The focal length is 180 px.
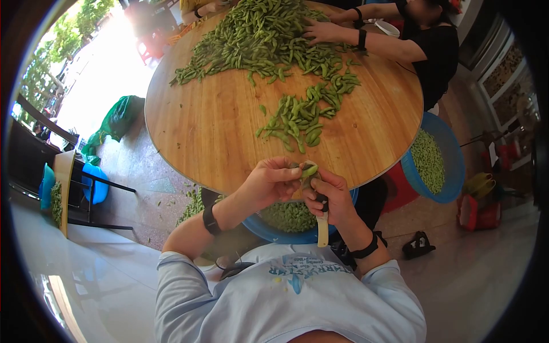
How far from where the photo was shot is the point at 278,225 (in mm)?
580

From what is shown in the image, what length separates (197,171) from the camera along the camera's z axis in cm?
41.6

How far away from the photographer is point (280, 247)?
16.71 inches

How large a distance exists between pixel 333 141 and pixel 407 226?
3.599 ft

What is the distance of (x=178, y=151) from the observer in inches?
17.26

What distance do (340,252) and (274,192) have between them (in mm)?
219

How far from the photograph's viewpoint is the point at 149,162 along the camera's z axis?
128.0 cm

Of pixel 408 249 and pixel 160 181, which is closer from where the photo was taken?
pixel 408 249

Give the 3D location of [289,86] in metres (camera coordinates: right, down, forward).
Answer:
(0.035, -0.228, 0.473)

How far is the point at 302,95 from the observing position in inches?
18.26

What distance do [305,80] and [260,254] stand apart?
0.512 meters

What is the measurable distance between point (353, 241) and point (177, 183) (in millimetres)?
1276

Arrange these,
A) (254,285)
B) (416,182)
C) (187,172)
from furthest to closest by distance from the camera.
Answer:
(416,182), (187,172), (254,285)

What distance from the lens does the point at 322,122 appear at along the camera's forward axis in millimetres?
431

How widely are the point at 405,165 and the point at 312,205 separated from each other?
20.80 inches

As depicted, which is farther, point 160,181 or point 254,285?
point 160,181

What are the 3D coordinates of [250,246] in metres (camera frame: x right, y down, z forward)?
(-0.084, 0.250, 0.499)

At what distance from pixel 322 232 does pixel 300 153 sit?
0.185 meters

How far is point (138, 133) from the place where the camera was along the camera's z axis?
4.554 feet

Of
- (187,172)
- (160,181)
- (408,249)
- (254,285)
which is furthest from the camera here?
(160,181)

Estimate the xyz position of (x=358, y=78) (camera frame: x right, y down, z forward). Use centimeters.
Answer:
(26.2, -28.1, 47.2)

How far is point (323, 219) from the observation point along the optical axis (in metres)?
0.318

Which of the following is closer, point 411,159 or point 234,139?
point 234,139
